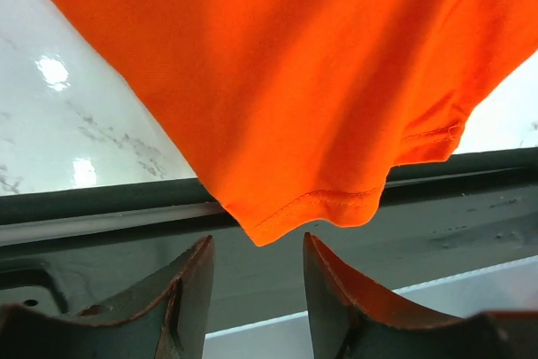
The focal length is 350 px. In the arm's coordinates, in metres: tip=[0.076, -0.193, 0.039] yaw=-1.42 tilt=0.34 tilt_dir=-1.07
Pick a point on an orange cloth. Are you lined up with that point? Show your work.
Orange cloth: at (291, 93)
Where the gripper would land: (237, 200)
Error right in the image ≈ 0.024 m
Error up in the image ≈ 0.053 m
Image right, in the arm's axes = (cos(yaw), sin(yaw)) = (cos(-1.42), sin(-1.42)) = (0.150, -0.989)
Image up, in the arm's axes = (-sin(yaw), cos(yaw)) = (0.989, 0.150)
Move = error right · image right + error up · image up = 0.024 · (0.150, -0.989) + 0.053 · (0.989, 0.150) = (0.056, -0.016) m
Target = tip + move = (0.076, -0.193) + (0.056, -0.016) = (0.132, -0.209) m
Distance to move = √(0.056² + (-0.016)²) = 0.058 m
Lined up (within 0.02 m)? 0.058 ≥ 0.02, so no
